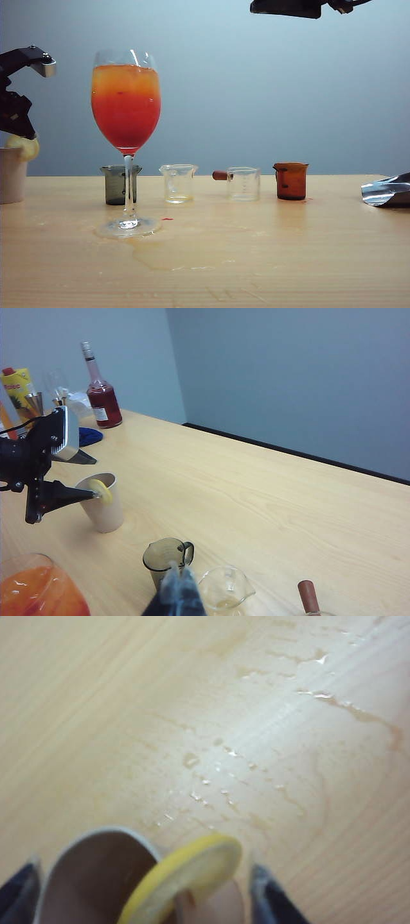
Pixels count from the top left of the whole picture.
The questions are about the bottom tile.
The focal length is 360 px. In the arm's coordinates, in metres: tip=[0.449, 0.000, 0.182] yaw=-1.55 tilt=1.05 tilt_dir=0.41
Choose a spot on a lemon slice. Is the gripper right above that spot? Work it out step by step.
Lemon slice: pixel (186, 876)
Where the gripper would land: (219, 886)
Error right in the image ≈ -0.005 m
Error up in the image ≈ 0.003 m
Image right, in the arm's axes = (cos(yaw), sin(yaw)) = (cos(-1.55), sin(-1.55)) = (0.021, -1.000)
Image up, in the arm's axes = (-sin(yaw), cos(yaw)) = (1.000, 0.021)
Move = error right × image right + error up × image up = -0.005 × (0.021, -1.000) + 0.003 × (1.000, 0.021) = (0.003, 0.005) m
Goal = tip + move = (0.449, 0.000) + (0.003, 0.005) = (0.452, 0.005) m
Length of the move = √(0.003² + 0.005²) = 0.006 m
Lined up (within 0.02 m)? 0.006 < 0.02, so yes
